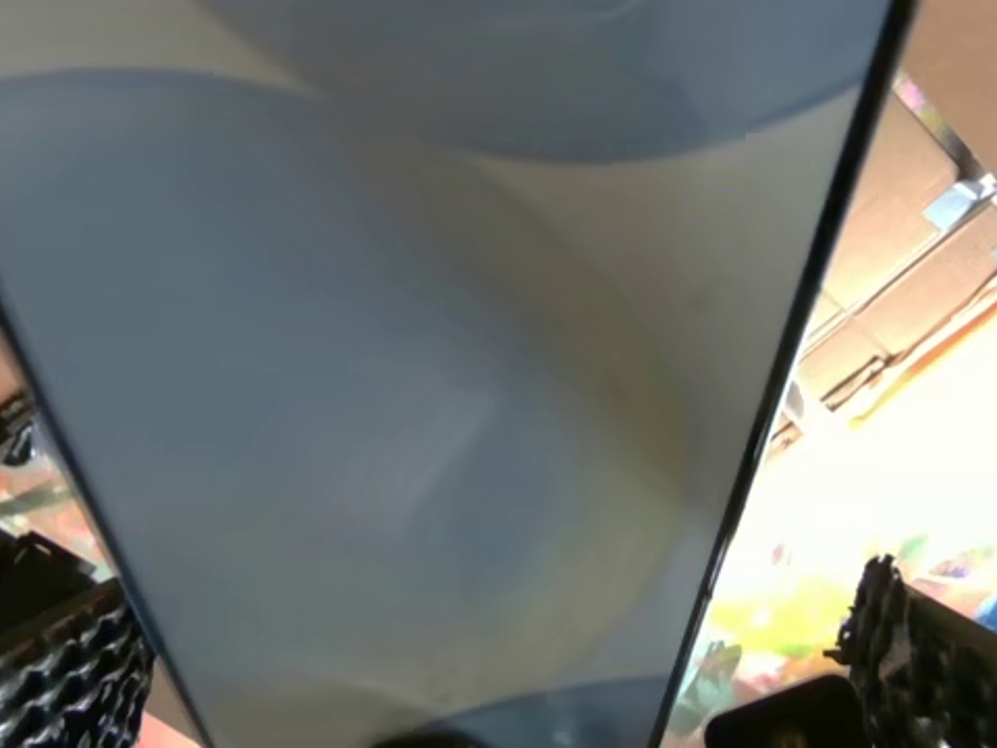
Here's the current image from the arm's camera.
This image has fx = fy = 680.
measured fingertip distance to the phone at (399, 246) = 5.7 centimetres
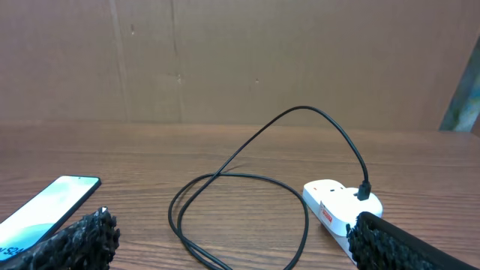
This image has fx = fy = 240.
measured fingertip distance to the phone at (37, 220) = 36.5 centimetres
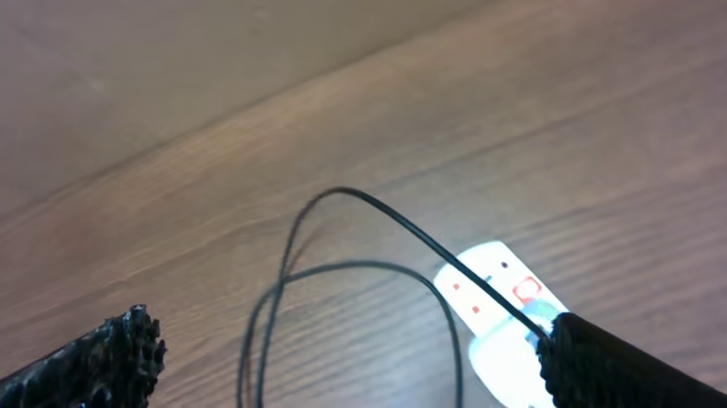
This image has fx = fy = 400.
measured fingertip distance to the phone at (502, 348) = 20.1 centimetres
